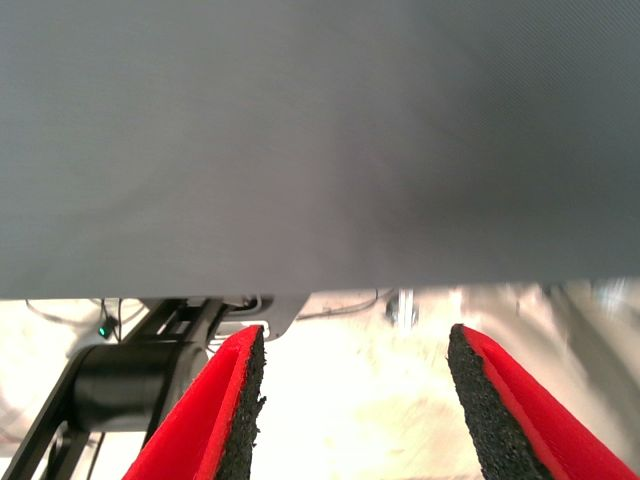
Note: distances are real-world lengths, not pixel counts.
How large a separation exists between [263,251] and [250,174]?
0.163 feet

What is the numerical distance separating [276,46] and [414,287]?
160 millimetres

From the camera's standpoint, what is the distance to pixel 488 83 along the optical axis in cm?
18.1

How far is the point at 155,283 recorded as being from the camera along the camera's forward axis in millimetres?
245

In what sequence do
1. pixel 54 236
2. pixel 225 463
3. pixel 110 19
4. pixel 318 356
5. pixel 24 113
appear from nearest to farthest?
pixel 225 463 < pixel 110 19 < pixel 24 113 < pixel 54 236 < pixel 318 356

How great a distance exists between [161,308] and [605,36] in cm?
76.4

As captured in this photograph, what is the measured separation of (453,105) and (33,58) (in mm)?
196

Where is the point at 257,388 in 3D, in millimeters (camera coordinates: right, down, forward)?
(-15, 32, 87)

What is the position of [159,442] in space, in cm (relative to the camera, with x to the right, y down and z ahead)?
(-2.7, 3.2, 6.3)

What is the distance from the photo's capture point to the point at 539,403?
6.9cm

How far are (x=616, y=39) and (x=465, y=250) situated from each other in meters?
0.122

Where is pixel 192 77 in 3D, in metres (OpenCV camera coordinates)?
(-0.061, -0.079, 0.179)

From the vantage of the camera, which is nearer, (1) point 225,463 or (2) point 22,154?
(1) point 225,463

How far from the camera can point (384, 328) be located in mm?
1682

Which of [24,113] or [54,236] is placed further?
[54,236]

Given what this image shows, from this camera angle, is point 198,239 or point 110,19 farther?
point 198,239

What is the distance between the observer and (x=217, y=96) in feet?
0.602

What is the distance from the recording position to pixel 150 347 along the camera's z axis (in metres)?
0.564

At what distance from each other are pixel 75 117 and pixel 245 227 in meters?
0.100

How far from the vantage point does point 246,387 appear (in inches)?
3.04

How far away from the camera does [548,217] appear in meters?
0.219

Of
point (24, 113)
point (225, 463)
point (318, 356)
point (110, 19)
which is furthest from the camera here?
point (318, 356)

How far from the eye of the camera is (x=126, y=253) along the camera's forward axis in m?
0.233
